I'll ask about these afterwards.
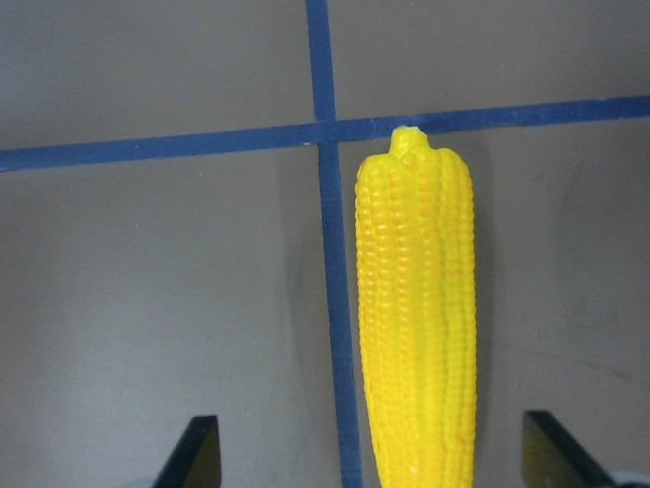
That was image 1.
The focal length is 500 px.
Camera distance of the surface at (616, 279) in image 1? around 232 millimetres
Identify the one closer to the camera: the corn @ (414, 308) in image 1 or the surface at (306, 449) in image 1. the corn @ (414, 308) in image 1
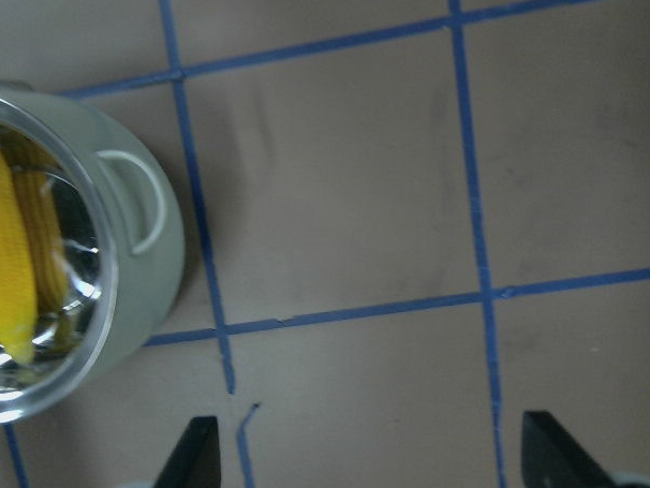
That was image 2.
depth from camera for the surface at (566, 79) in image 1 around 230 millimetres
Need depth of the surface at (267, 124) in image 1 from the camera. around 234 millimetres
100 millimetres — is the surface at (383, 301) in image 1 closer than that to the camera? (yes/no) no
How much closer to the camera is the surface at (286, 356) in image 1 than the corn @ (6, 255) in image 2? 151 millimetres
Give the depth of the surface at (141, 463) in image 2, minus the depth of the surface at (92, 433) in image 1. 262 millimetres
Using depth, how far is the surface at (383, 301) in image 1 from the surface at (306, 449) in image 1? around 91 millimetres
